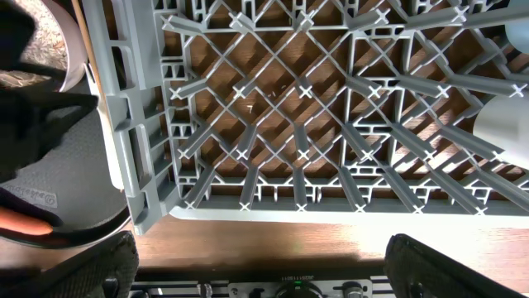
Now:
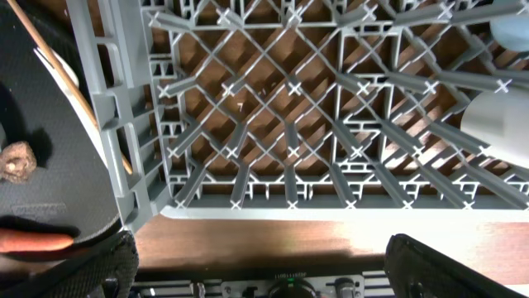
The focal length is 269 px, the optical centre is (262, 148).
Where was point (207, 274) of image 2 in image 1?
[215, 275]
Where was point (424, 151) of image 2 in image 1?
[435, 155]
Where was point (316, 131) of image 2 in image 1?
[326, 133]
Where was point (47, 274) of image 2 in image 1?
on the gripper
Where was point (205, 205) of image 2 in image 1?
[214, 206]
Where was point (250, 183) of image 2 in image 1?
[259, 185]
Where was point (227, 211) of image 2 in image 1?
[236, 212]
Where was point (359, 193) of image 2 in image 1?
[368, 196]
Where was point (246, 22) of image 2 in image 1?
[257, 25]
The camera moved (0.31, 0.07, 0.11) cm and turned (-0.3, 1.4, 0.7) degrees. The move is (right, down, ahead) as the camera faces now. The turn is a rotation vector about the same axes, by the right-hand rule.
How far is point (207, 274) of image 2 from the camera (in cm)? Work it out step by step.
In image 1: (215, 275)
Lens distortion: small
Without the rotation = (215, 275) rotated by (0.3, -1.4, -0.7) degrees = (210, 274)
Disparity in x = 210 - 207 = 3 px, too small to triangulate
Depth ≈ 40.1 cm
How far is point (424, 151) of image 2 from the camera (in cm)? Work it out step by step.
In image 1: (435, 155)
Lens distortion: small
Without the rotation = (435, 155) rotated by (0.3, -1.4, -0.7) degrees = (426, 151)
Disparity in x = 426 - 424 = 2 px, too small to triangulate
Depth ≈ 31.8 cm
